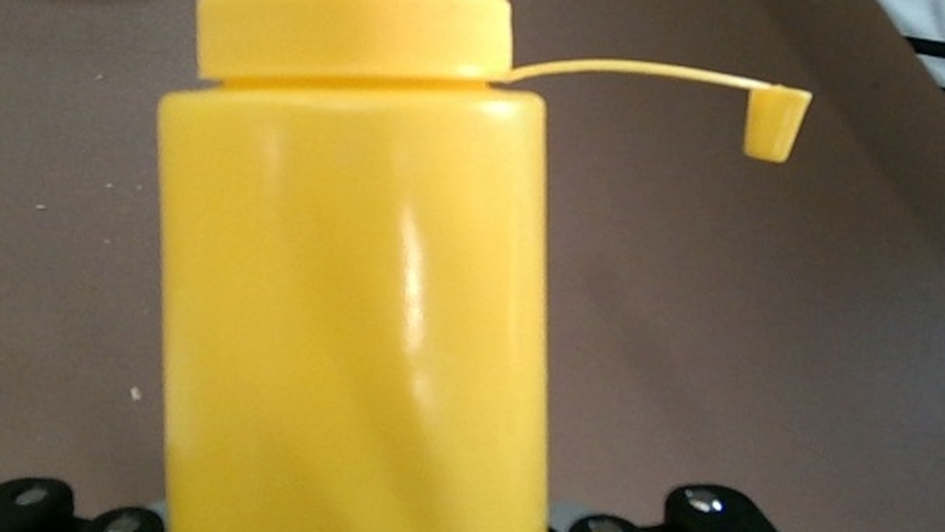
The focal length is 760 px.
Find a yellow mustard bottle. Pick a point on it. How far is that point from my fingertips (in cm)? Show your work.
Where the fingertips would meet: pixel (383, 461), depth ~ 16.4 cm
Yellow mustard bottle: pixel (353, 188), depth ~ 7.7 cm
Ahead = object depth - fingertip depth = 7.7 - 16.4 = -8.7 cm
Right of the fingertips ~ 0.3 cm
Down from the fingertips ~ -6.0 cm
Distance = sqrt(ahead**2 + right**2 + down**2) = sqrt((-8.7)**2 + 0.3**2 + (-6.0)**2) = 10.6 cm
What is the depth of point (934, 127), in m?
0.254
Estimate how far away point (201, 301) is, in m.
0.082
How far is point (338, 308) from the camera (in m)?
0.078
